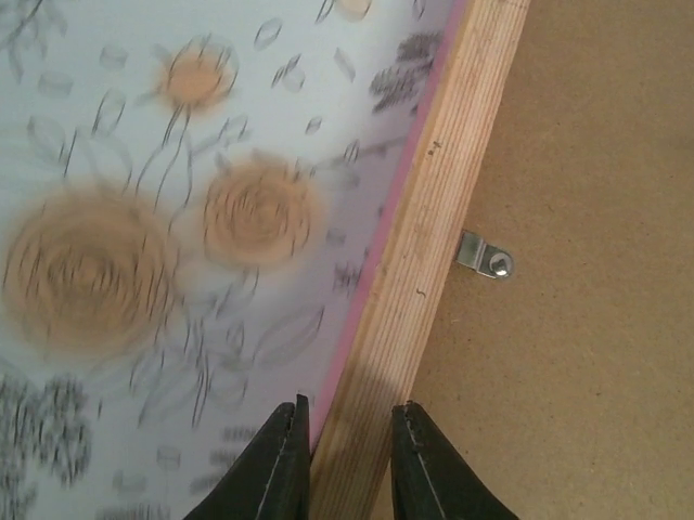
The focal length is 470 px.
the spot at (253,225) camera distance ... 4.6in
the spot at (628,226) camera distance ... 4.9in
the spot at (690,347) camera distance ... 4.9in
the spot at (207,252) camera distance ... 4.5in
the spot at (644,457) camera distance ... 4.8in
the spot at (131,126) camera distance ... 4.5in
